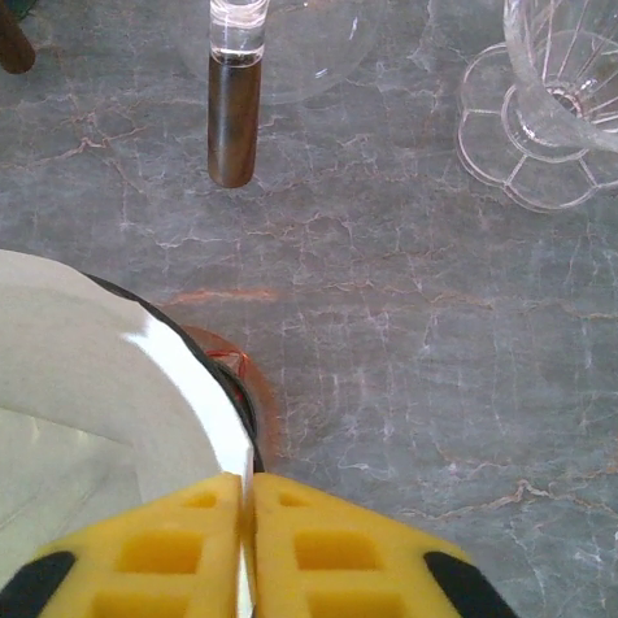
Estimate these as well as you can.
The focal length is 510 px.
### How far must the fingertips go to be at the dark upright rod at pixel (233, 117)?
Approximately 16.0 cm

